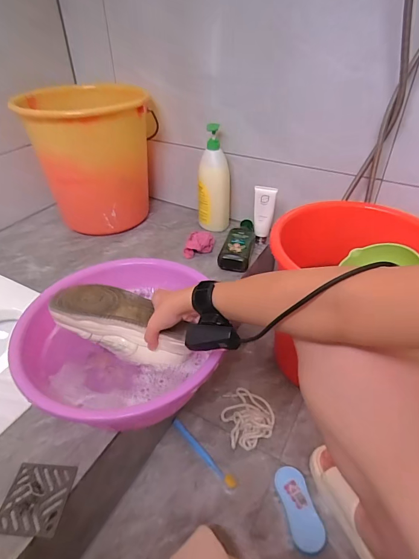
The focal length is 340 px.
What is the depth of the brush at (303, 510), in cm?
60.6
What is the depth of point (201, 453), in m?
0.685
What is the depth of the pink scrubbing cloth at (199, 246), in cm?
91.9
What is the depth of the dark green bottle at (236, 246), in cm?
93.8
